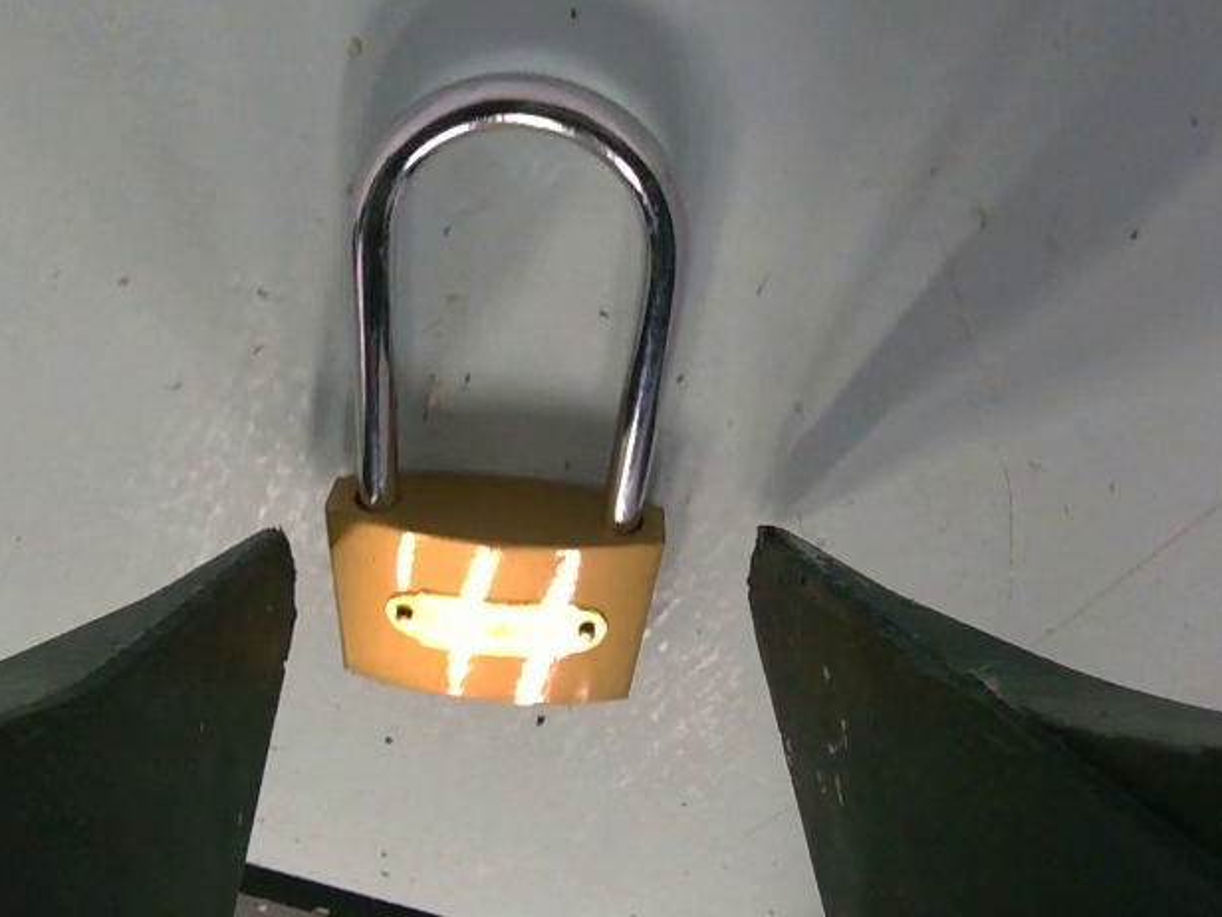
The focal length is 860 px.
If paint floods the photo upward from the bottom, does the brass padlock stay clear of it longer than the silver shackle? no
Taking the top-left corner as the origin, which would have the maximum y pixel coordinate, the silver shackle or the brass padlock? the brass padlock
